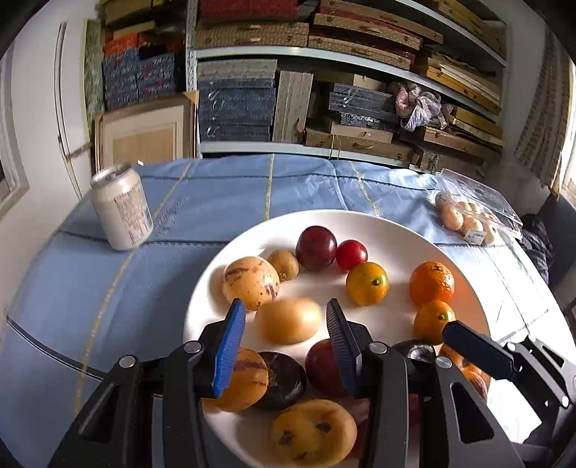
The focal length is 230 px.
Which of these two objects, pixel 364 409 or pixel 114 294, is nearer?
pixel 364 409

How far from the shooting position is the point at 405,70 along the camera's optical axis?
0.847m

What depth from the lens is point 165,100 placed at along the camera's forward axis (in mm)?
876

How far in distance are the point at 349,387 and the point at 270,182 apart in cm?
32.8

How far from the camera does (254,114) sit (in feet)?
3.444

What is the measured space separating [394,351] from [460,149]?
4.678 ft

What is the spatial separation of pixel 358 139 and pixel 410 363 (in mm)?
1214

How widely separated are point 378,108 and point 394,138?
218 mm

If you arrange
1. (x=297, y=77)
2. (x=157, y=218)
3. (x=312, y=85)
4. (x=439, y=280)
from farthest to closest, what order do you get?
(x=312, y=85)
(x=297, y=77)
(x=157, y=218)
(x=439, y=280)

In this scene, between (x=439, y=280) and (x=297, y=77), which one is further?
(x=297, y=77)

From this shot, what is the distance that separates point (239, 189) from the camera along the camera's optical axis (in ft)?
1.118

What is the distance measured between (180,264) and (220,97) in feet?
3.516

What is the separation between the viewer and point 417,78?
0.863 meters

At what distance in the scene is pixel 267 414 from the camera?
0.107 meters

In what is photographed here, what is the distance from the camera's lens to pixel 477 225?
0.283 m

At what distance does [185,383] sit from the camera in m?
0.055

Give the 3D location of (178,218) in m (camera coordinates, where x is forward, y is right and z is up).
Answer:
(0.278, -0.145, 0.022)

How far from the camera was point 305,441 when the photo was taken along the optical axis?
0.074 meters

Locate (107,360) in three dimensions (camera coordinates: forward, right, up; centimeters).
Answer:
(12.5, -15.4, -10.4)

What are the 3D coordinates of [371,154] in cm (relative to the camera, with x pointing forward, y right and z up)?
(115.3, 46.2, 44.1)

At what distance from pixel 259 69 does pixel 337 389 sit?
121.4 centimetres

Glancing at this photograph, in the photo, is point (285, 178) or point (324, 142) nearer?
point (285, 178)

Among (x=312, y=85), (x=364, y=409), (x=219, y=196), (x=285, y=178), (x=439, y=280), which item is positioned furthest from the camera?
(x=312, y=85)
